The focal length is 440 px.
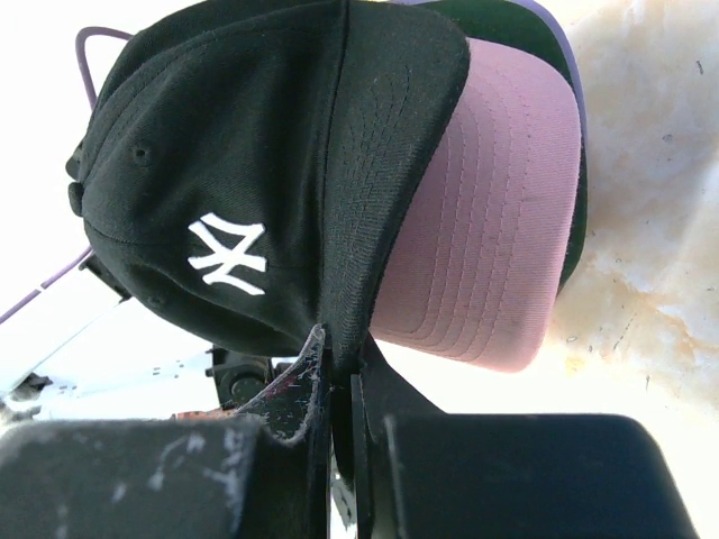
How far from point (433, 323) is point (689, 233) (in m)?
0.125

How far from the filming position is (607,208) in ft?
0.736

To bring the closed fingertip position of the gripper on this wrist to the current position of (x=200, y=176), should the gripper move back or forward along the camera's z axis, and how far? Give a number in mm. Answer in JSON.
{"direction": "forward", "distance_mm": 22}

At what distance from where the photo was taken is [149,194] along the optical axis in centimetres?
17.3

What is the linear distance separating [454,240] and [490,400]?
0.609 ft

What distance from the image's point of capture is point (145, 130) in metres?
0.166

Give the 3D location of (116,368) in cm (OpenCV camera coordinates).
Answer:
(-29.4, 11.6, 52.8)

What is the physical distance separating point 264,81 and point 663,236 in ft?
0.601

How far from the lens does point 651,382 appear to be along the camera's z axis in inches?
7.62

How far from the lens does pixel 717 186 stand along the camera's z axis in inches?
6.99

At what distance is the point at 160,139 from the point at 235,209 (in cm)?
3.9

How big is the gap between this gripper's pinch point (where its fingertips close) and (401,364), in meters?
0.269

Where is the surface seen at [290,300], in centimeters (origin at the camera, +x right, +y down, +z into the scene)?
(-2.7, 1.1, 17.4)

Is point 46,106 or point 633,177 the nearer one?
point 633,177

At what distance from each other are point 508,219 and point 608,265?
11.5 centimetres

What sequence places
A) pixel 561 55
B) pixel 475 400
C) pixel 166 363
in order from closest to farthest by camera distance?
pixel 561 55
pixel 475 400
pixel 166 363

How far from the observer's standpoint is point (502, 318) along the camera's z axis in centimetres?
14.6

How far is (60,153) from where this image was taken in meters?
0.674

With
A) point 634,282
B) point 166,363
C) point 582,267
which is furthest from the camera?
point 166,363

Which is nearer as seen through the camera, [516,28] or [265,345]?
[516,28]

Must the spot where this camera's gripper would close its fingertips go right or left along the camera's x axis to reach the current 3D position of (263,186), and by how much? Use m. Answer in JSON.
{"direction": "left", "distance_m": 0.032}

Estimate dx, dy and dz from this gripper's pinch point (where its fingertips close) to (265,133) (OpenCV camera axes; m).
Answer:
(-0.031, -0.072, 0.014)

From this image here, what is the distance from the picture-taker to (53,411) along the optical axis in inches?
18.99

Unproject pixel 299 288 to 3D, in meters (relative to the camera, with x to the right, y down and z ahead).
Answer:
(-0.023, 0.006, 0.170)

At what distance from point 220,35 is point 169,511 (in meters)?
0.173

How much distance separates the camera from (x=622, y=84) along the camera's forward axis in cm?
22.3

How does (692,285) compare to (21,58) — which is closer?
(692,285)
